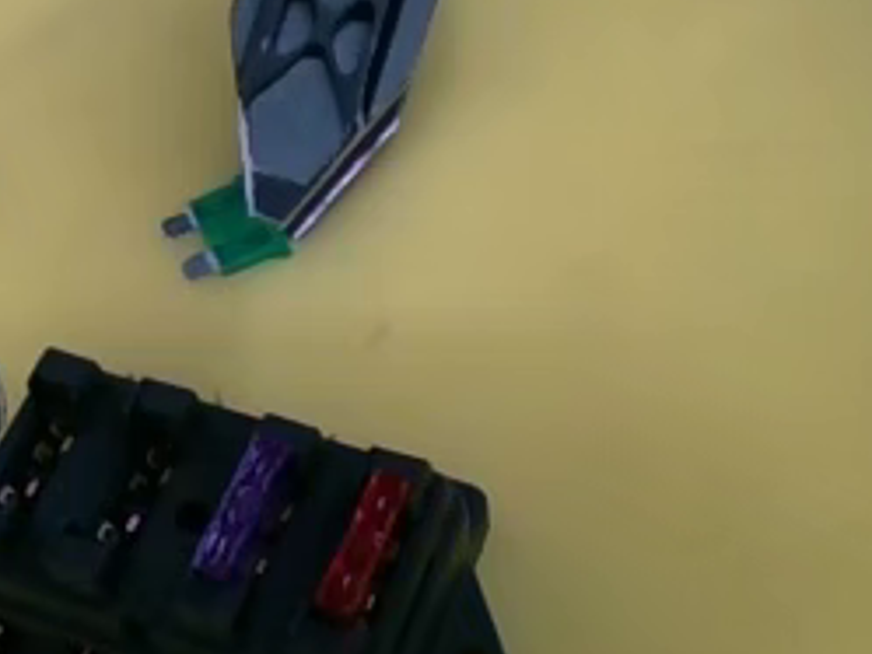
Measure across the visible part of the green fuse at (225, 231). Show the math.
Real size ≈ 1.5 cm
Opposite edges: (206, 194), (244, 269)
Size in pixels = √((244 − 206)² + (269 − 194)²) = 84 px
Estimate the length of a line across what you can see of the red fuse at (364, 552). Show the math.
Real size ≈ 1.9 cm
Opposite edges: (332, 621), (402, 476)
Size in pixels = √((402 − 332)² + (621 − 476)²) = 161 px
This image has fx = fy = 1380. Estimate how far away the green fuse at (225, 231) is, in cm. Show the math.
Depth = focal length × real size ÷ size in pixels = 1380 × 1.5 ÷ 84 = 24.6 cm
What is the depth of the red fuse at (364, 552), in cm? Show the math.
Depth = focal length × real size ÷ size in pixels = 1380 × 1.9 ÷ 161 = 16.3 cm
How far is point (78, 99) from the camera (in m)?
0.251
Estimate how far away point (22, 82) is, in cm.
25.4
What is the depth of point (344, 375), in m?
0.216
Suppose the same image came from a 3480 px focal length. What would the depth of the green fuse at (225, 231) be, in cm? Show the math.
Depth = focal length × real size ÷ size in pixels = 3480 × 1.5 ÷ 84 = 62.1 cm
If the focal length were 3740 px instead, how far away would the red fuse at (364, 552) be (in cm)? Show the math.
Depth = focal length × real size ÷ size in pixels = 3740 × 1.9 ÷ 161 = 44.1 cm
